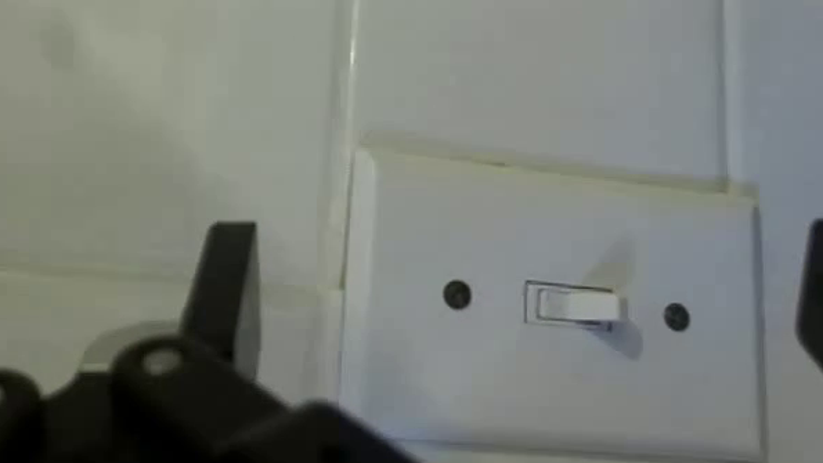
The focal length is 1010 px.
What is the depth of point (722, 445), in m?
0.259
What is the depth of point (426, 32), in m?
0.270
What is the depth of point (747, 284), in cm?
27.1
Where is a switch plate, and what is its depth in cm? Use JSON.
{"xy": [458, 376], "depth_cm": 24.5}
